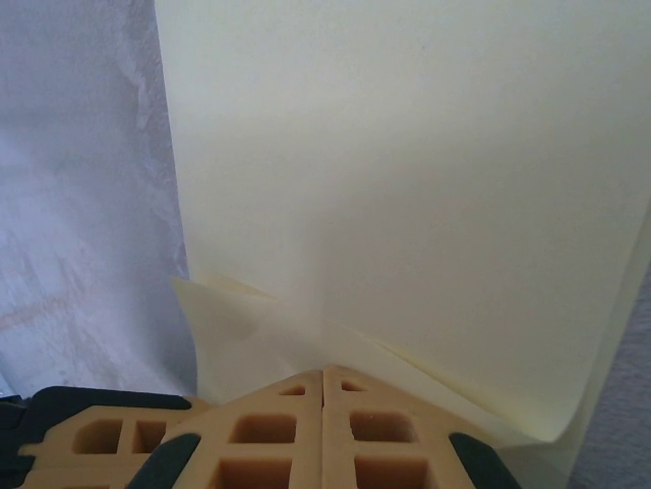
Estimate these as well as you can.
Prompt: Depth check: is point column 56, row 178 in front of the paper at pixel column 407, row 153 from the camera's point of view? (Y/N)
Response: N.

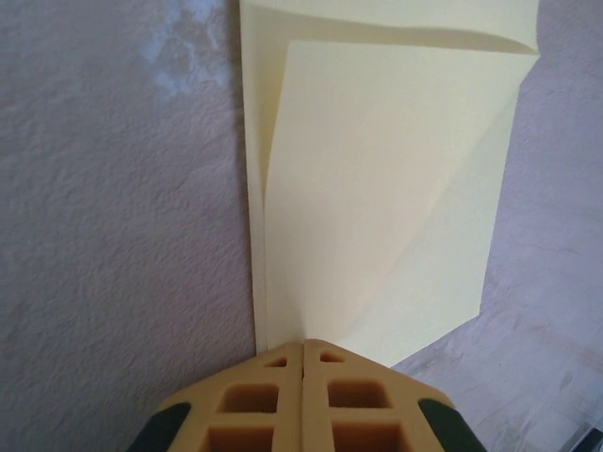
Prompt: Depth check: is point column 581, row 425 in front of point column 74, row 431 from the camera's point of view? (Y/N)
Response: N.

